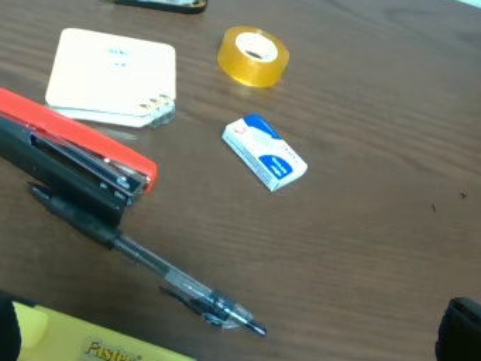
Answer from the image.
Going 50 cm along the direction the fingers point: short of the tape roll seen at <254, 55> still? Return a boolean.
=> false
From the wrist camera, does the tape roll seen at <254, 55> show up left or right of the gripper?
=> right
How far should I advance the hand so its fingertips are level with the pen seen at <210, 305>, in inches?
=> ~4.0 in
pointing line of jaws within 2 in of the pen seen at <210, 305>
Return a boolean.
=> false
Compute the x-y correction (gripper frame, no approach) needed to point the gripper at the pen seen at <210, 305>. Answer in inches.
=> 0.3 in left, then 3.6 in down
